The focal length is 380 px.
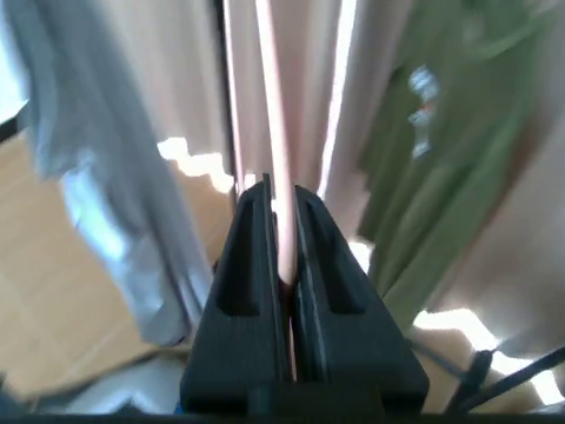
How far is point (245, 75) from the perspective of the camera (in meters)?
0.893

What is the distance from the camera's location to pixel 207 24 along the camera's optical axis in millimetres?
881

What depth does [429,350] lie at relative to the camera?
1.078 metres

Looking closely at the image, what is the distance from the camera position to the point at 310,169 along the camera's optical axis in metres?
1.032

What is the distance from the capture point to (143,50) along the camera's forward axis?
39.45 inches

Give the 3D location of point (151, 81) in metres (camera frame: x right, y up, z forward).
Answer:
(-0.382, 0.378, 1.093)

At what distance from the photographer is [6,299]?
3.971 ft

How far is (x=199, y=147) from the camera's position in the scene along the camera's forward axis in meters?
1.292

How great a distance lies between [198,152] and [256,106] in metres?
0.421

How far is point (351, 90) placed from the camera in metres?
0.783

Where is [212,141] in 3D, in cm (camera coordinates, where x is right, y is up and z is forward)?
(-23.2, 23.0, 125.5)

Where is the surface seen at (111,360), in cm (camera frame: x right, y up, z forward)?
(-50.9, -44.3, 110.5)

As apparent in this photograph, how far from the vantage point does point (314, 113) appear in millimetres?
874
